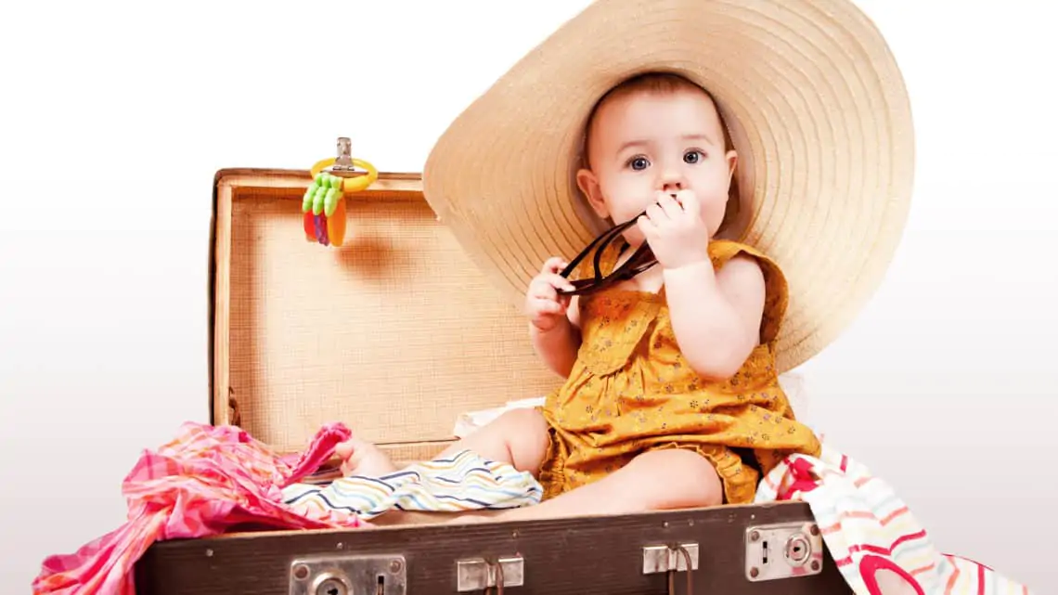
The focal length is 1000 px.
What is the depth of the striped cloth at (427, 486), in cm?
108.1
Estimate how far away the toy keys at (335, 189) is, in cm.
148.4
